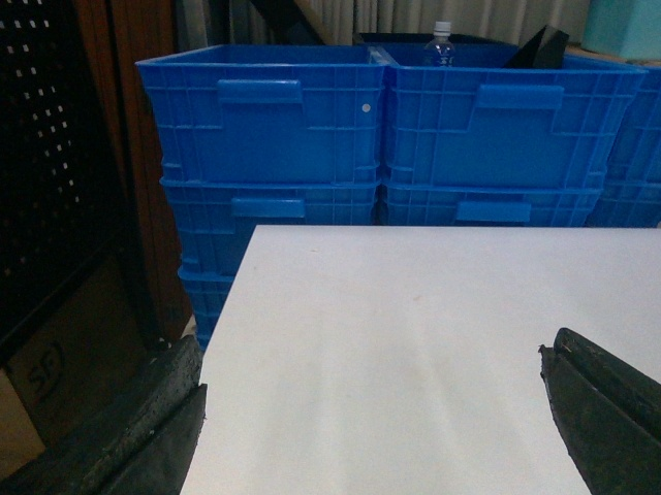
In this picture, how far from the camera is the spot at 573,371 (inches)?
3.5in
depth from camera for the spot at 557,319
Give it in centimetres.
42.9cm
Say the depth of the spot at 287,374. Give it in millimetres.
357mm
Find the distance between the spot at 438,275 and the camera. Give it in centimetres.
49.3cm
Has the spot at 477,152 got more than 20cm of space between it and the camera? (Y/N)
Y
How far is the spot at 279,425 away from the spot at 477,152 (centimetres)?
43.0cm
